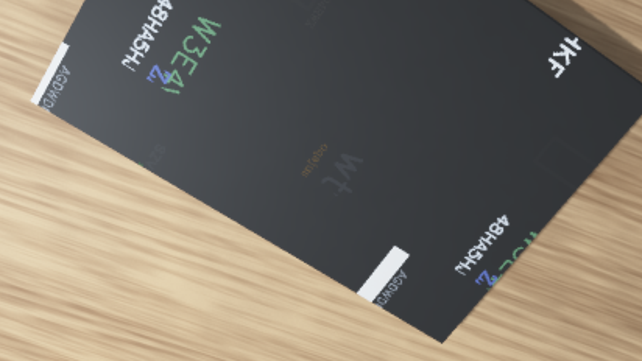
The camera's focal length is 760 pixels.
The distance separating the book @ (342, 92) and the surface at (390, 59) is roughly 2.6cm.
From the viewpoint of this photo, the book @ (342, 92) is 34.4cm away.
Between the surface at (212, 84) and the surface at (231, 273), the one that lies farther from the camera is the surface at (231, 273).
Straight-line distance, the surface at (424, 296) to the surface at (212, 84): 15.0cm.
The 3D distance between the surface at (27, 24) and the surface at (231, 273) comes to 15.7cm.
